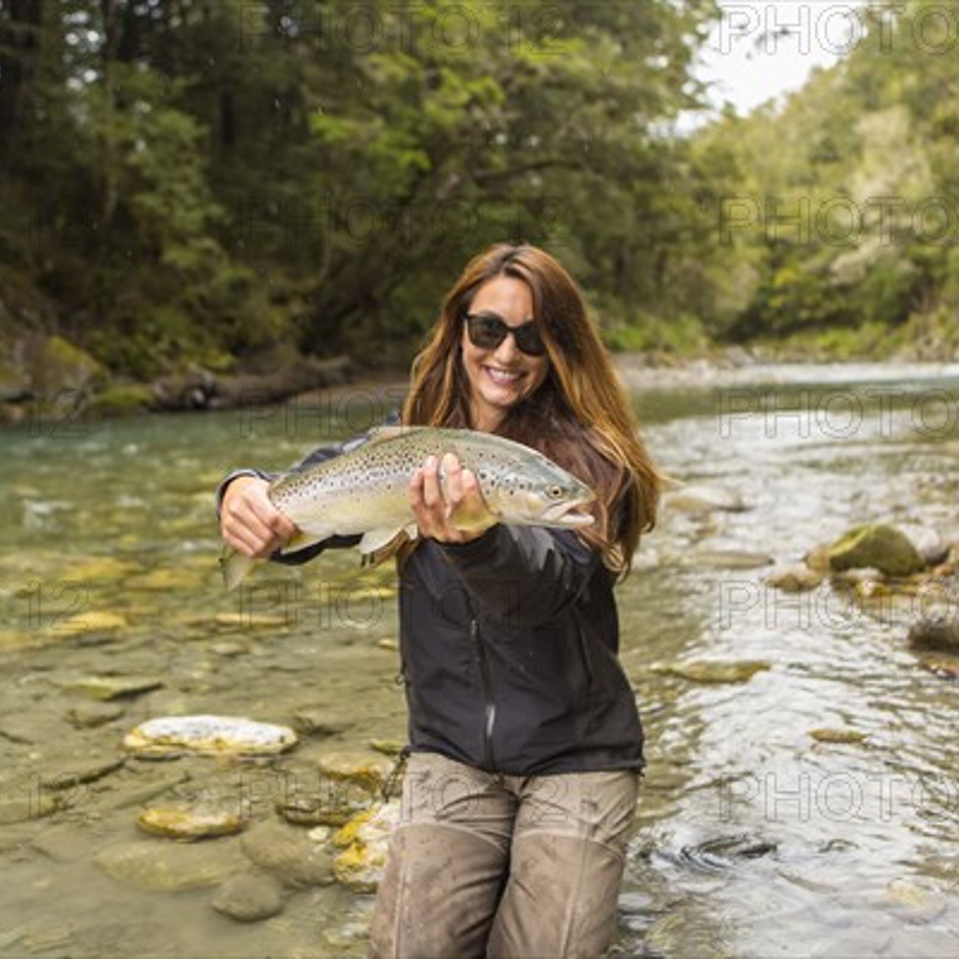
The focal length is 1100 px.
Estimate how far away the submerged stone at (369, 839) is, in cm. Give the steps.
Edges: (380, 801), (355, 890)
True span ≈ 34.6 cm
Span in the image = √((380 − 355)² + (890 − 801)²) = 92 px
Distance = focal length × true span / span in the image = 1100 × 34.6 / 92 = 413.7 cm
